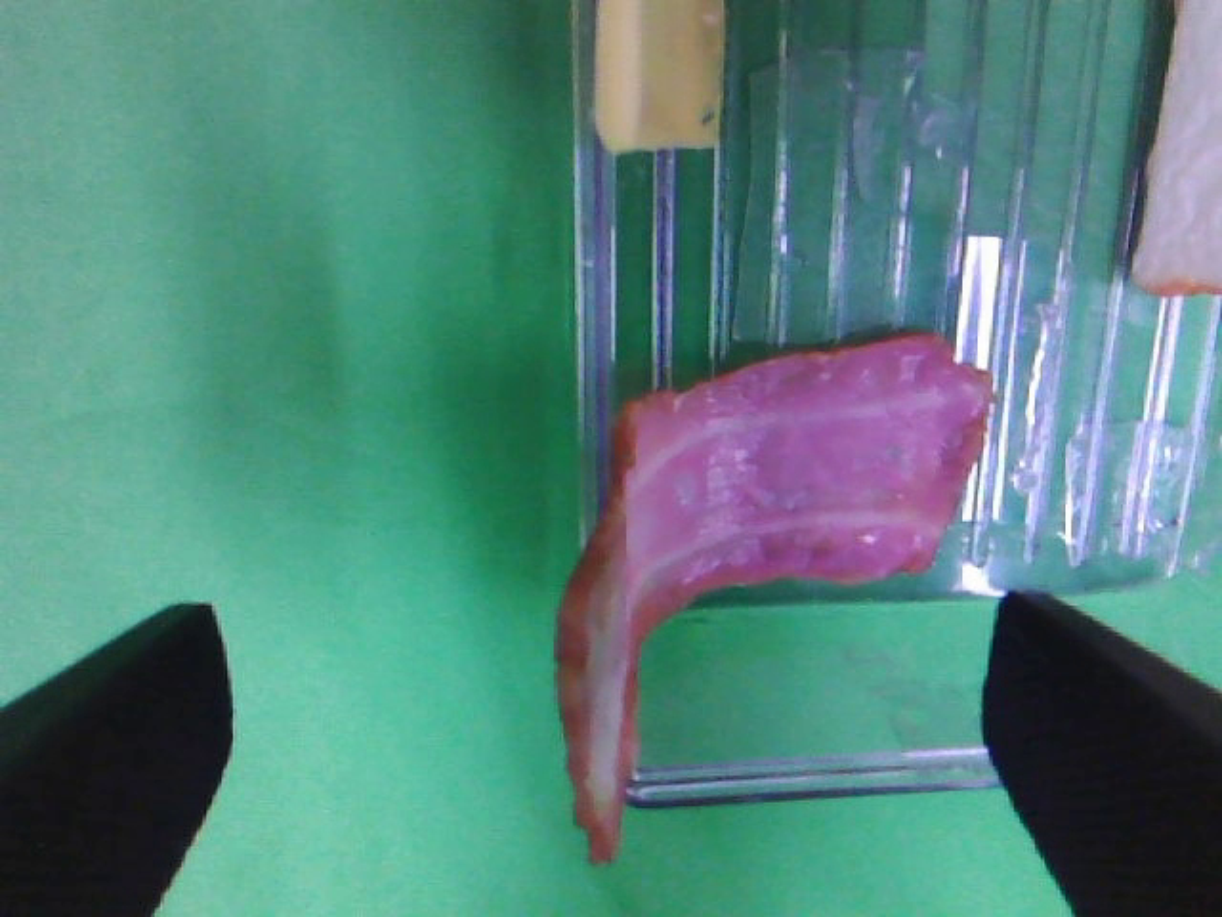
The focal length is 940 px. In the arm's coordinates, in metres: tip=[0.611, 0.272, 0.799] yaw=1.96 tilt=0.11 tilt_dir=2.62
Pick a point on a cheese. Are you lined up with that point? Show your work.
Cheese: pixel (1177, 262)
Going straight down, the gripper lands at: (607, 664)
Offset right in the picture ~ 0.102 m
Offset up in the picture ~ 0.046 m
Picture right, in the arm's axes = (cos(yaw), sin(yaw)) = (cos(1.96), sin(1.96)) = (-0.379, 0.925)
Picture up, in the arm's axes = (-sin(yaw), cos(yaw)) = (-0.925, -0.379)
Move = offset right * picture right + offset up * picture up = 0.102 * (-0.379, 0.925) + 0.046 * (-0.925, -0.379) = (-0.081, 0.077) m
Goal = tip + move = (0.611, 0.272) + (-0.081, 0.077) = (0.530, 0.349) m
Distance to move = sqrt((-0.081)**2 + 0.077**2) = 0.112 m
Lined up (within 0.02 m)? 0.112 >= 0.02, so no
